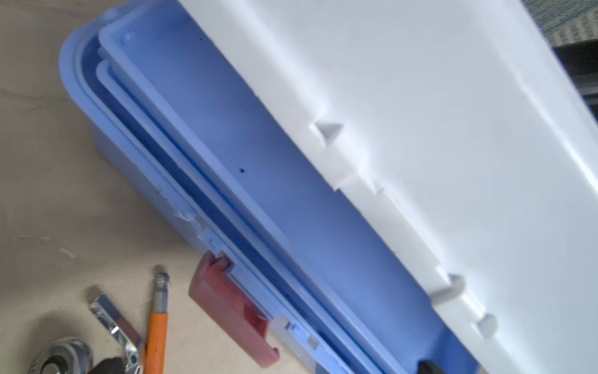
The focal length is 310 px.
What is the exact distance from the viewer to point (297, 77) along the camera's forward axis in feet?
0.285

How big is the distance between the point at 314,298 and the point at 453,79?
0.350ft

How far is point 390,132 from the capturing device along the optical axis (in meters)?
0.090

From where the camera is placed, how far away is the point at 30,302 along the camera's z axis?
0.151m

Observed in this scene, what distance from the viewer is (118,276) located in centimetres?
17.6

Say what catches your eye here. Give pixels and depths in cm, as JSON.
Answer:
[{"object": "hanging pink latch", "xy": [230, 312], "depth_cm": 14.3}]

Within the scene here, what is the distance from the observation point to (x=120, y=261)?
7.02 inches

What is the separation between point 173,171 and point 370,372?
133 millimetres

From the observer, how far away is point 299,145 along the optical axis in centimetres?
9.3

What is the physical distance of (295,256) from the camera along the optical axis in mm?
144

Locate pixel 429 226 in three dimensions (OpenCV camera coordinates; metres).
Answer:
(0.040, 0.012, 0.100)

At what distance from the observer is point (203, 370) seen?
7.44 inches

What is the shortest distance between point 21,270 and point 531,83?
0.742ft

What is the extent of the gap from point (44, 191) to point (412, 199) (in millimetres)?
194

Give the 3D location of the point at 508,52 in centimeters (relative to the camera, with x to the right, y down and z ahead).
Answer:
(4.8, -2.9, 7.8)

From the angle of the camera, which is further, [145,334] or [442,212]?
[145,334]

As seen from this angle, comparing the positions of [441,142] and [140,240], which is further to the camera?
[140,240]

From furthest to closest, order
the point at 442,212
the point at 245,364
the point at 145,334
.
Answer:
the point at 245,364 > the point at 145,334 > the point at 442,212
